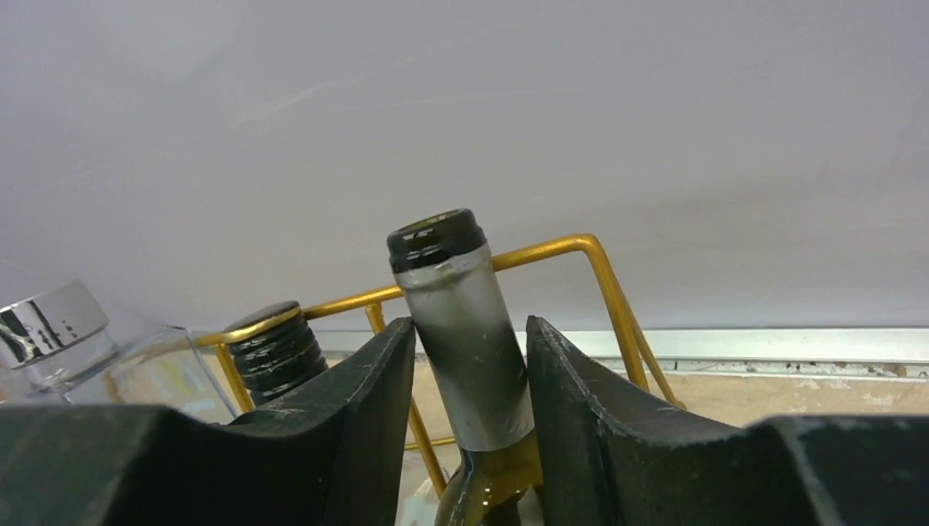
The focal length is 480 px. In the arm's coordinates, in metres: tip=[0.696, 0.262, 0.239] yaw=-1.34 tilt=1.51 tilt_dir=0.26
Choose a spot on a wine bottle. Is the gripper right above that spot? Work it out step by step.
Wine bottle: at (439, 251)
Spot straight below the gripper: (467, 353)
Offset right in the picture: about 0.011 m, ignoring height (the point only appears left of the landing spot because of the viewpoint)
Offset up in the picture: about 0.010 m
Picture right, in the arm's axes = (cos(yaw), sin(yaw)) = (cos(-1.34), sin(-1.34)) = (0.229, -0.973)
Picture up, in the arm's axes = (-sin(yaw), cos(yaw)) = (0.973, 0.229)
Move = offset right * picture right + offset up * picture up = 0.011 * (0.229, -0.973) + 0.010 * (0.973, 0.229) = (0.012, -0.008) m
Target = tip + move = (0.696, 0.262) + (0.012, -0.008) = (0.708, 0.254) m
Distance to move = sqrt(0.012^2 + (-0.008)^2) = 0.014 m
Lined up (within 0.02 m)? 0.014 < 0.02, so yes
